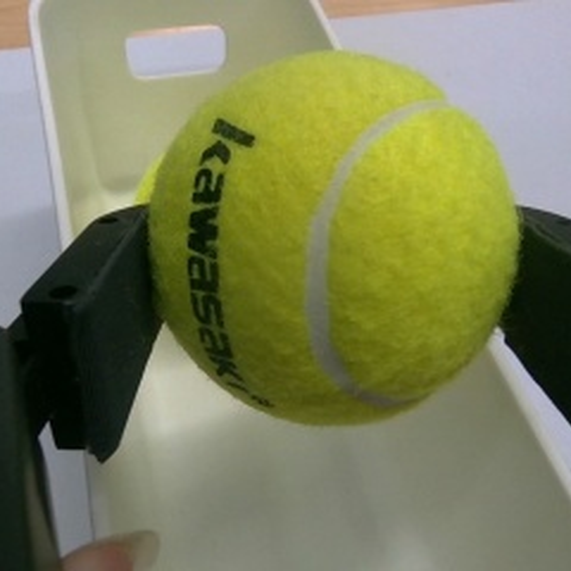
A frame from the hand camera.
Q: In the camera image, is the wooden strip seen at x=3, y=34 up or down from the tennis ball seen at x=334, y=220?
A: up
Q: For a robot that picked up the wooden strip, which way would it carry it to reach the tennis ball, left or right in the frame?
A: right
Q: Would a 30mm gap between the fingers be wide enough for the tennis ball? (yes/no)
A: no
